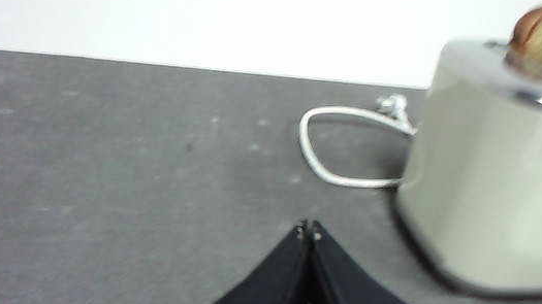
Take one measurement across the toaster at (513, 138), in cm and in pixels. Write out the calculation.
True size ≈ 19.7 cm
Opposite edges: (513, 54), (513, 294)
Size in pixels = 294 - 54 = 240 px
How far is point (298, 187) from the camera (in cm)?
50.7
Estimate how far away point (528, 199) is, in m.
0.338
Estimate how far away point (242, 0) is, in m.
0.756
